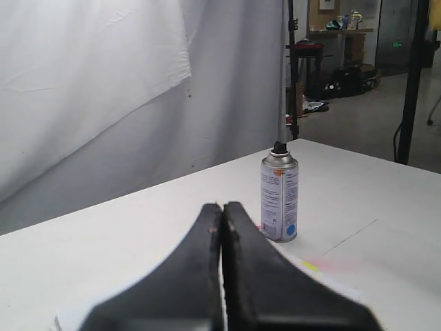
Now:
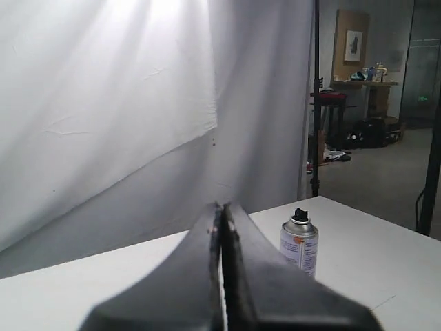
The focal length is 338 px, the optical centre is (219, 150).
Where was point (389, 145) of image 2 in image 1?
[366, 93]
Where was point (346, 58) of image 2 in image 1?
[320, 7]
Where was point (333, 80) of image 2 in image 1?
[309, 30]
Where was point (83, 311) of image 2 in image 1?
[63, 263]
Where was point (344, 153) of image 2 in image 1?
[322, 103]
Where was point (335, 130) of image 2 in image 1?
[313, 82]
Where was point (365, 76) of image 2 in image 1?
[340, 25]
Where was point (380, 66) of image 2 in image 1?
[354, 13]
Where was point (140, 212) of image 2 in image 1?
[119, 169]
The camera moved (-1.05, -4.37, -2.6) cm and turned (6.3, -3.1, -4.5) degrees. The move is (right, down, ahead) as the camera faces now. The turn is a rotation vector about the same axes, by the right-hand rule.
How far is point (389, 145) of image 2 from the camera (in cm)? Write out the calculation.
Match in image 1: (366, 93)
Lens distortion: small
Without the rotation = (366, 93) rotated by (-6.3, 3.1, 4.5) degrees = (389, 142)
Shift in y = 142 − 145 = -3 px, too small to triangulate
Estimated depth ≈ 544.3 cm
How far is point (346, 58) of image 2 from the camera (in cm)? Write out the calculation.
Match in image 1: (320, 7)
Lens distortion: small
Without the rotation = (320, 7) rotated by (-6.3, 3.1, 4.5) degrees = (345, 56)
Shift in y = 56 − 58 = -2 px, too small to triangulate
Estimated depth ≈ 517.5 cm
